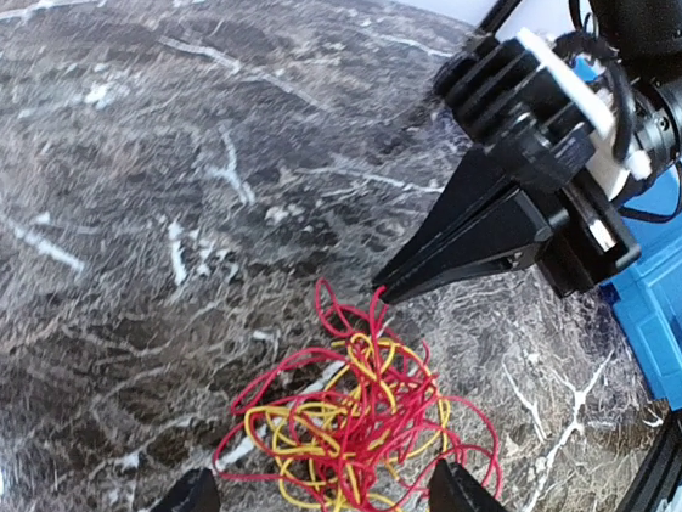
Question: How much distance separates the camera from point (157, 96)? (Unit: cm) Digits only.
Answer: 27.2

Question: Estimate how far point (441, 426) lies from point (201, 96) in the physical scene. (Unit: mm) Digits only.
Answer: 283

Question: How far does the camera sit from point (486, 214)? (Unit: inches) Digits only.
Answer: 6.1

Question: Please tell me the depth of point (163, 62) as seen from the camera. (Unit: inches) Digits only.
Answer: 11.5

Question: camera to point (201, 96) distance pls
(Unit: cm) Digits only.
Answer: 29.0

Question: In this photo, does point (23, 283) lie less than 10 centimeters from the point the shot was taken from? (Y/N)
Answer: N

